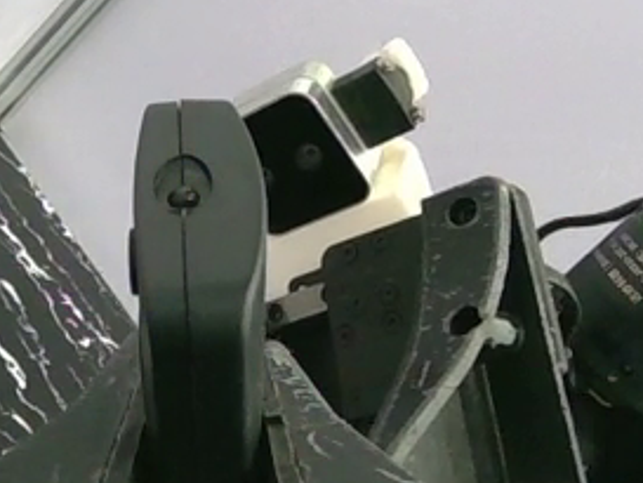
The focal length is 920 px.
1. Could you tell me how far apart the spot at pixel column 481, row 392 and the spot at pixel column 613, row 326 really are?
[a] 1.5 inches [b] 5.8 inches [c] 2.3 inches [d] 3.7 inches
[d] 3.7 inches
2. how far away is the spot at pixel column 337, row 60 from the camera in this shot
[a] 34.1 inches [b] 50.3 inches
[a] 34.1 inches
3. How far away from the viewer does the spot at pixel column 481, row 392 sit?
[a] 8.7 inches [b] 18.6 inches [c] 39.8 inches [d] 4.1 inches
[a] 8.7 inches
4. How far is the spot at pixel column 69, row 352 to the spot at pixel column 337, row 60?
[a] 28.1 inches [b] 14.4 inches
[b] 14.4 inches
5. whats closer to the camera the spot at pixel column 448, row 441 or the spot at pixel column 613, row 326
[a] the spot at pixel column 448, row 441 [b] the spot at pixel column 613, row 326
[a] the spot at pixel column 448, row 441
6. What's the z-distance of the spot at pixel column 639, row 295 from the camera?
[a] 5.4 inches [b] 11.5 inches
[b] 11.5 inches
